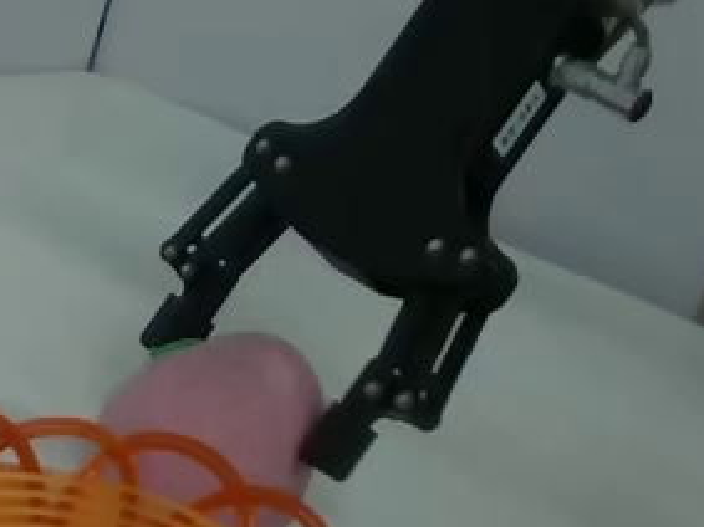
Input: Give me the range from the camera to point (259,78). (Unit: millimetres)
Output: Roughly 886 millimetres from the viewpoint.
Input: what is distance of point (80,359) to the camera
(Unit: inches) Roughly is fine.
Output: Point (80,359) sits about 20 inches away.
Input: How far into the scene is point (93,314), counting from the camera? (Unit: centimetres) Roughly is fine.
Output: Looks like 54 centimetres.
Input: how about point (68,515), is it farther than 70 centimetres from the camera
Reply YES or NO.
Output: NO.
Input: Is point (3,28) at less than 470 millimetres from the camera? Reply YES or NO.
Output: NO.
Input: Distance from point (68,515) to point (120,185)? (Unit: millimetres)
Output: 392 millimetres or so.
